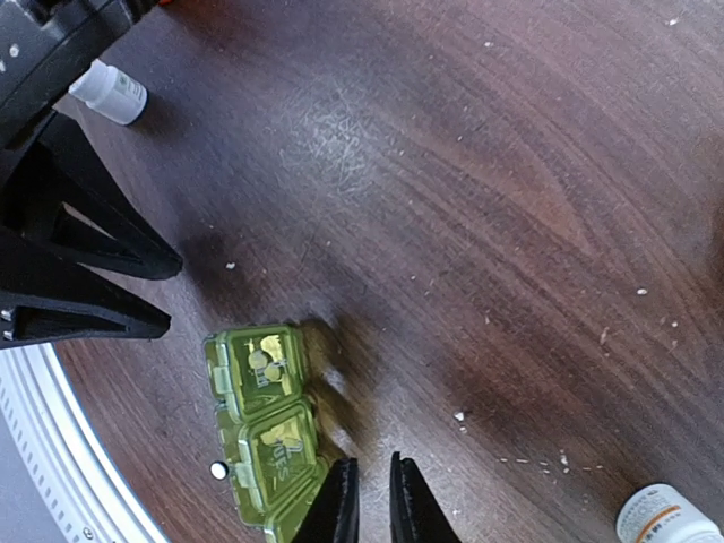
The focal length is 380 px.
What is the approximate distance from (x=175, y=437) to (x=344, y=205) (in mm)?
148

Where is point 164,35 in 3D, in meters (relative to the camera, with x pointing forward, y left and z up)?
(0.211, 0.144, 0.165)

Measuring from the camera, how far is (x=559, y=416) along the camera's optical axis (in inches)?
5.20

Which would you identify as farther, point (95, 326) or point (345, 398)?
point (345, 398)

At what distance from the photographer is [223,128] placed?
185mm

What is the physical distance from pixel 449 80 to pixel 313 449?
0.552 ft

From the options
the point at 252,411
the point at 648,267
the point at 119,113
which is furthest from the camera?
the point at 119,113

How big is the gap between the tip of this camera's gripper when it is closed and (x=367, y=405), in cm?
5.9

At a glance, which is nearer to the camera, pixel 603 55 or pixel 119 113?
pixel 603 55

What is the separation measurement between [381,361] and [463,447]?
4.9cm

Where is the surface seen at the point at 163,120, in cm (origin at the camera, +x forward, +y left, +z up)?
(19.8, 12.3, 8.9)

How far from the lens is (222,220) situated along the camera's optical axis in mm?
178

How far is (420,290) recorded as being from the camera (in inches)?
5.96

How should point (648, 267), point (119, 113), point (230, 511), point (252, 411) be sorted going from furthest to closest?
1. point (119, 113)
2. point (230, 511)
3. point (648, 267)
4. point (252, 411)

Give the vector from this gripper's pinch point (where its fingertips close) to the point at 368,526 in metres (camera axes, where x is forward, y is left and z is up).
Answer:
(0.053, 0.001, -0.060)

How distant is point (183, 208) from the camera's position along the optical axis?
7.28 inches

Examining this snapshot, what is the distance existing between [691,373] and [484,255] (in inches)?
4.26

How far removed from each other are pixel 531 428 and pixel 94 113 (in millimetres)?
335

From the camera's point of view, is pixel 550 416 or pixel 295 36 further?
pixel 295 36

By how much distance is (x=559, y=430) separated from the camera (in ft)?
0.431

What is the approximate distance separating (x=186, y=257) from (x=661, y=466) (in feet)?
0.807

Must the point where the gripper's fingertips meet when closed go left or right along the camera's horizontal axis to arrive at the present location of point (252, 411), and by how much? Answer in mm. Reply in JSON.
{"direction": "left", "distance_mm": 36}

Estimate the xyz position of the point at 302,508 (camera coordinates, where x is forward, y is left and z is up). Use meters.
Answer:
(0.110, 0.022, -0.080)

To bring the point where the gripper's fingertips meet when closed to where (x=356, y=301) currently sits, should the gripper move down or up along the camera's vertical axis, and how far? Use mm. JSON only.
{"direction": "up", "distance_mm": 41}

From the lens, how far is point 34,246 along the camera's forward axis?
0.277 ft

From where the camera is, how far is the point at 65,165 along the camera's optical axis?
0.326 ft

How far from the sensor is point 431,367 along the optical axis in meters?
0.147
